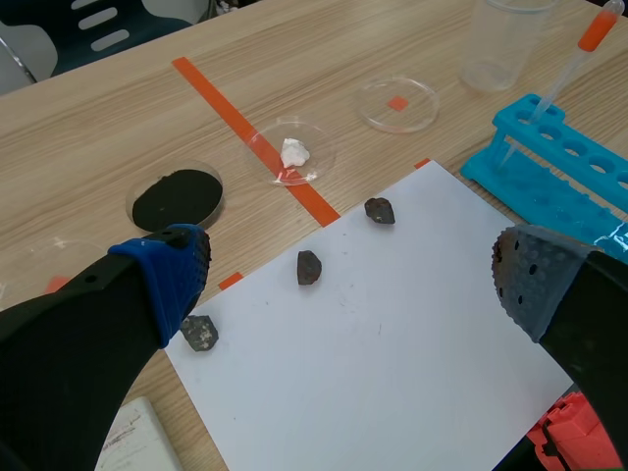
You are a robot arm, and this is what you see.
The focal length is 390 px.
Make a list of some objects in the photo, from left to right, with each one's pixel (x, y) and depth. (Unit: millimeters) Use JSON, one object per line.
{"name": "clear petri dish", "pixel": [42, 268], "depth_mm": 318}
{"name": "petri dish with black powder", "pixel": [190, 191], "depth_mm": 359}
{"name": "dark rock", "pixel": [199, 332], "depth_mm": 268}
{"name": "clear petri dish", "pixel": [262, 150], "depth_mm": 392}
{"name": "white chunk", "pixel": [293, 152], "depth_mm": 370}
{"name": "dark rock", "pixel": [309, 269], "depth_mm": 296}
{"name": "white paper sheet", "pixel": [363, 345], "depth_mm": 280}
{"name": "dark rock", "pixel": [380, 210], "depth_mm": 327}
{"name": "clear petri dish", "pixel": [393, 104], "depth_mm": 431}
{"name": "clear plastic cup", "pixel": [503, 34], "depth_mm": 388}
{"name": "blue test tube rack", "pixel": [531, 189], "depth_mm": 341}
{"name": "red plastic object", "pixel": [574, 426], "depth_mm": 235}
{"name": "dropper with orange bulb", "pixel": [605, 20], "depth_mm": 238}

